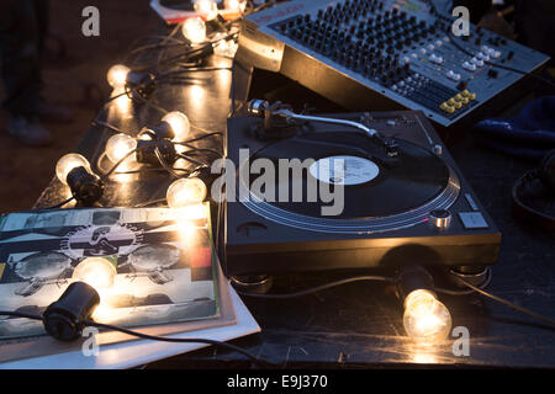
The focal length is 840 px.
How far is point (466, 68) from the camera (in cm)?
167.1
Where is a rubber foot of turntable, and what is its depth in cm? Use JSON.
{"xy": [253, 283], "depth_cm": 123.2}
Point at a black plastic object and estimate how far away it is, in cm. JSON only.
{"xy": [70, 312], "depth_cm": 113.2}
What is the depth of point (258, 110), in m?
1.44
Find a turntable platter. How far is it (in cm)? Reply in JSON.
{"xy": [359, 179], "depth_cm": 128.5}
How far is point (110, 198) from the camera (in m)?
1.47
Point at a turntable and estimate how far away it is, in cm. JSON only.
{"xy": [370, 185], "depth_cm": 127.2}
